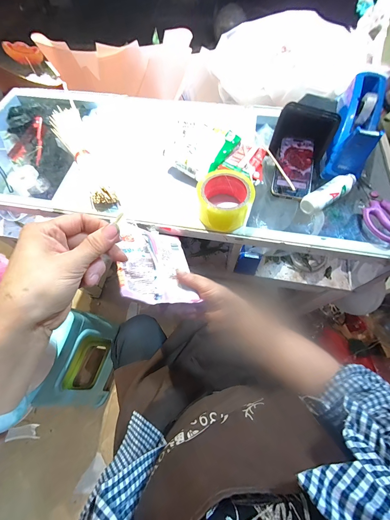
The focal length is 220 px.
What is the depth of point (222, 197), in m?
0.38
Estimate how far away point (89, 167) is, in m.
0.47
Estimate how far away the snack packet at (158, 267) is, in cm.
35.5
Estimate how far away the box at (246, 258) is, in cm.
51.9
